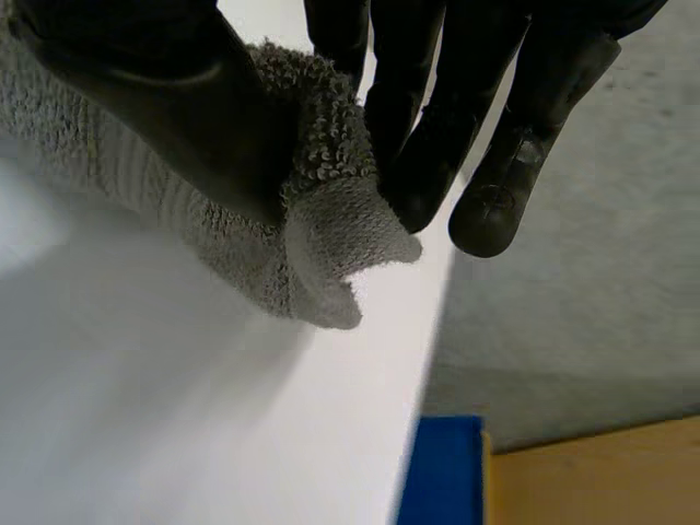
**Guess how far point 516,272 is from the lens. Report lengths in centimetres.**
69.6 cm.

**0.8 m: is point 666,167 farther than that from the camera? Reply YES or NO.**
NO.

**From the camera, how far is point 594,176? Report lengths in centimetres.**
58.4 cm.

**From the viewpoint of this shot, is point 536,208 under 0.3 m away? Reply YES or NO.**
NO.

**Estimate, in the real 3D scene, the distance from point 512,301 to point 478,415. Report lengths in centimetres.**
30.8 cm.

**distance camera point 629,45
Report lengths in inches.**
19.6 in.

